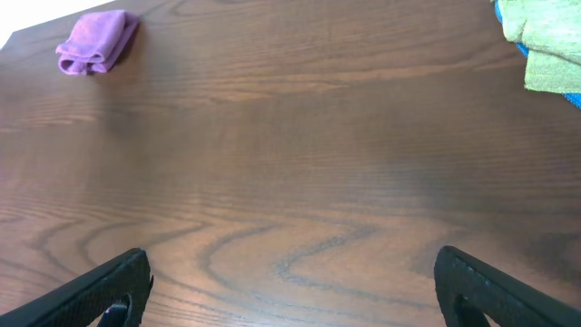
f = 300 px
Operator: How far is the green cloth seen at (x=541, y=22) in front of your fingers, counting only the direction they point? (in centimetres) Digits only.
Robot: 24.2
Operator: how far to the blue cloth seen at (x=574, y=96) from gripper tips in each direction
(in centimetres)
Robot: right 27.1 / up 1.2 / forward 20.9
Operator: What planar nudge makes the fingers point straight at the green cloth seen at (x=541, y=22)? (in centimetres)
Robot: right 24.3 / up 7.7
